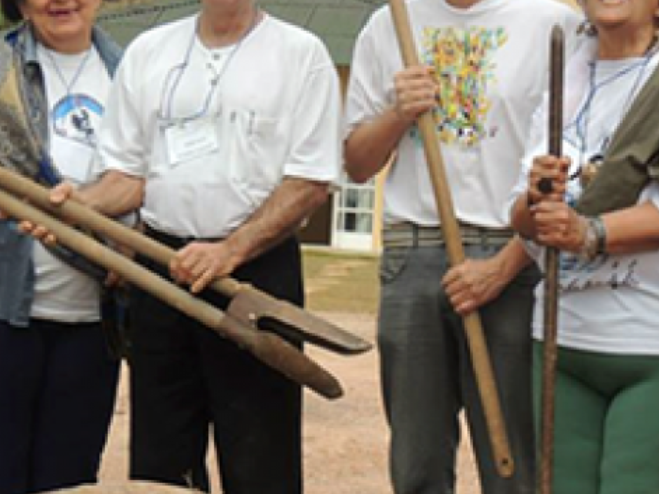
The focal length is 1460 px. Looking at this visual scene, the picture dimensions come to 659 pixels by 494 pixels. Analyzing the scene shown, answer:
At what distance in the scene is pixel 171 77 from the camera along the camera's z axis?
4212mm

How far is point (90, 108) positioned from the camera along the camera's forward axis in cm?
451

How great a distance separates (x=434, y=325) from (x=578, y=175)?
25.6 inches

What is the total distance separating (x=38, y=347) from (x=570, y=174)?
1.73 metres

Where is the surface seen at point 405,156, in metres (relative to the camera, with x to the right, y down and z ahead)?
(0.21, -0.26, 4.14)

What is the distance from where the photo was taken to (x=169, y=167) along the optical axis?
4141 mm

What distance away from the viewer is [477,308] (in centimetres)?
391

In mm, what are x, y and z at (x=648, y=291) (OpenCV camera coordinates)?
(778, 110, 3530)

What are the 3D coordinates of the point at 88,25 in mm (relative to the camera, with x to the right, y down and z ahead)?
(-745, -686, 4575)

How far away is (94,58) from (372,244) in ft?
60.9

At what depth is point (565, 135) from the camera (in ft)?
12.2

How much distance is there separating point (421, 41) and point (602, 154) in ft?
2.50

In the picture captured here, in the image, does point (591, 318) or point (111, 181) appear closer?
point (591, 318)

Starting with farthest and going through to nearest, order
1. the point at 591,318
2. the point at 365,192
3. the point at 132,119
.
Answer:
the point at 365,192, the point at 132,119, the point at 591,318

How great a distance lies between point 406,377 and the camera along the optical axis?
4.07 metres

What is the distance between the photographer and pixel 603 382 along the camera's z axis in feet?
11.7

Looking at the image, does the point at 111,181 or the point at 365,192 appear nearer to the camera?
the point at 111,181

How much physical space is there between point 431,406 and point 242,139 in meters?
0.91

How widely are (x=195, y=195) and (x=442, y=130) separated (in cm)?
71

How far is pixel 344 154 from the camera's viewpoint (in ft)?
14.1

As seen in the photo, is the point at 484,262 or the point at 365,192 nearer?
the point at 484,262

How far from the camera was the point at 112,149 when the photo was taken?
4280mm

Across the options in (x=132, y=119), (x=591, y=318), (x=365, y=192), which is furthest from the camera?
(x=365, y=192)
